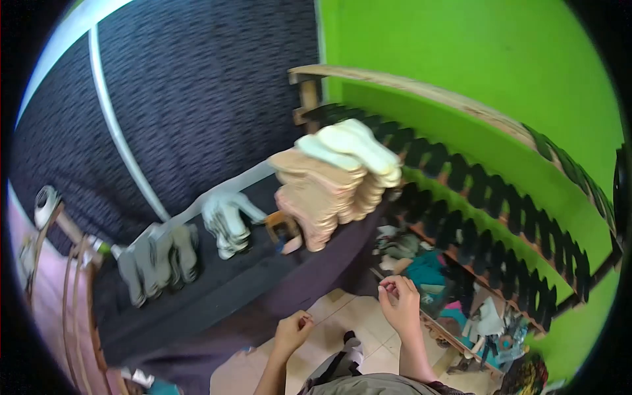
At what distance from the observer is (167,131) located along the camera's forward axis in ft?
2.049

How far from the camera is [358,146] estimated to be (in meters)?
0.563

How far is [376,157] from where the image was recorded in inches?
21.31

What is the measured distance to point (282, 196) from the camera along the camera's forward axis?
0.687m

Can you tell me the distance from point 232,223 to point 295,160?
0.967ft

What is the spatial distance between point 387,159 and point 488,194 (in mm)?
332

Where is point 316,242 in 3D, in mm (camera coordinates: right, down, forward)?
(-14, 142, 602)

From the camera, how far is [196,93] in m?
0.643

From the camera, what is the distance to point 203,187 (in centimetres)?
86.4

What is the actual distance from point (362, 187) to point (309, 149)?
198 millimetres

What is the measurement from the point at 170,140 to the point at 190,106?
16.0 centimetres

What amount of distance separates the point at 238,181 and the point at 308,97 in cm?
55.0

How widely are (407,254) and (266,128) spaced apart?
89.5cm

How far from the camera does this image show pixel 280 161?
0.577 m

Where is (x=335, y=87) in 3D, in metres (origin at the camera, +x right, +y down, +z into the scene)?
(0.088, -0.665, 1.123)

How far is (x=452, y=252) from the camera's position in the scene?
560 mm

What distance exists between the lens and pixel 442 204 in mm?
793

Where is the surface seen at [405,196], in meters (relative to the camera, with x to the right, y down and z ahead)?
(0.364, 0.005, 0.819)
